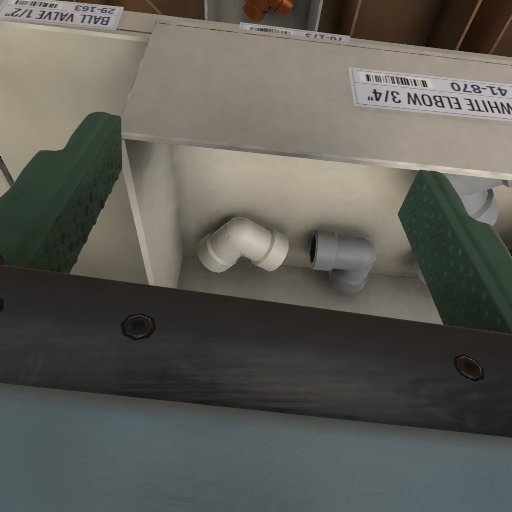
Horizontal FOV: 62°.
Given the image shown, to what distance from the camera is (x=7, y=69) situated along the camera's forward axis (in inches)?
10.94

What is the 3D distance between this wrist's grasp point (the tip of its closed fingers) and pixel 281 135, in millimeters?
55

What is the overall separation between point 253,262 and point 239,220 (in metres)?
0.04

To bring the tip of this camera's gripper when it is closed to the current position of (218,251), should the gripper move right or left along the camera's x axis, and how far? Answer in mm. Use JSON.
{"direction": "left", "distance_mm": 38}

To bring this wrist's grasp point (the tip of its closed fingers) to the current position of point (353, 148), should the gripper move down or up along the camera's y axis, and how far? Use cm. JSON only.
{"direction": "up", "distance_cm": 1.9}

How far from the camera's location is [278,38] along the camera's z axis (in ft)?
0.81

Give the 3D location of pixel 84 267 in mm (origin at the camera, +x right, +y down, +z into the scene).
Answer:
(-192, 13, 476)

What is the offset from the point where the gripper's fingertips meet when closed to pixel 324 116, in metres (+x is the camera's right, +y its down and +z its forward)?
(0.029, -0.038, 0.059)

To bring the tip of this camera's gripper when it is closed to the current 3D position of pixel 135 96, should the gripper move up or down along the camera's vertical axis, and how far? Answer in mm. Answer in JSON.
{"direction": "up", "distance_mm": 46}

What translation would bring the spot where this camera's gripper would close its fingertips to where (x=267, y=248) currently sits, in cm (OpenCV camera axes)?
(0.5, 2.4, 22.2)

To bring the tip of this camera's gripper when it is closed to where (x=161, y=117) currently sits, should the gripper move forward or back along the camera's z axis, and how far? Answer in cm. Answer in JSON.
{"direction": "forward", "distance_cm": 4.8}

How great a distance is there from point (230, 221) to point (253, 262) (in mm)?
45

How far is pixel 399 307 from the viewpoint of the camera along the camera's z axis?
0.43 m

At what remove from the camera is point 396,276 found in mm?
447

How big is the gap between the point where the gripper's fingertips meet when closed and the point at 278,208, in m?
0.22

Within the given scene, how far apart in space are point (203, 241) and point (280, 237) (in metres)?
0.07

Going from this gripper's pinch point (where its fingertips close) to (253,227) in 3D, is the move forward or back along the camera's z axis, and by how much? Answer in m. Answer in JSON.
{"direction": "forward", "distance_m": 0.217}

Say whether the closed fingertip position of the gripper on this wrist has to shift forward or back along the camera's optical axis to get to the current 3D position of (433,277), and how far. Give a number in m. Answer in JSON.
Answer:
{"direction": "back", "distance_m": 0.021}

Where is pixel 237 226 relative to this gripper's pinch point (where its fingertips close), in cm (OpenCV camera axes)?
(-2.1, 0.6, 21.1)

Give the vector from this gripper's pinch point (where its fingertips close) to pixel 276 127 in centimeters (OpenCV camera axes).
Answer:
(0.5, -3.0, 5.1)
